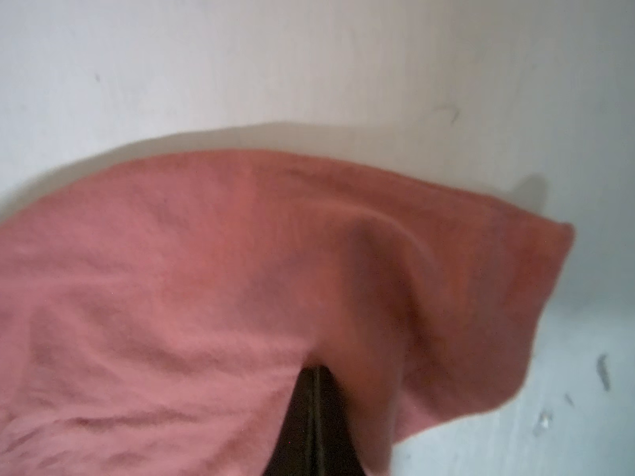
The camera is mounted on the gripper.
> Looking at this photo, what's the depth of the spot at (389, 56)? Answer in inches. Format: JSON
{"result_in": 2.6}
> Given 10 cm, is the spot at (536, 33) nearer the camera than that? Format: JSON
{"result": true}
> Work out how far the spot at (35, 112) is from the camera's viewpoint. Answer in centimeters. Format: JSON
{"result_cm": 7.8}
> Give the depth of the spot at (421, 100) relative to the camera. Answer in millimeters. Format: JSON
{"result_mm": 67}
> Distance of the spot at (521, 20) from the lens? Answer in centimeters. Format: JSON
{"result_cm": 6.0}
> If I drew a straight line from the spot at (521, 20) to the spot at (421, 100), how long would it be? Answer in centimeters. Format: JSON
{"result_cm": 2.5}
